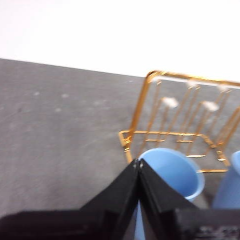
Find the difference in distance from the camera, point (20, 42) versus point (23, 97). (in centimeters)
It's 14.0 centimeters deeper.
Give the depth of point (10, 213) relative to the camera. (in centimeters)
30.9 centimeters or so.
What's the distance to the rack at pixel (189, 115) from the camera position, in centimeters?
Its depth is about 65.1 centimeters.
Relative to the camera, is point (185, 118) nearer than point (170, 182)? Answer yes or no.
no
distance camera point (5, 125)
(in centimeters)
The camera is 45.2 centimeters from point (5, 125).
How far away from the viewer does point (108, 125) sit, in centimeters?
Roughly 52.5 centimeters.
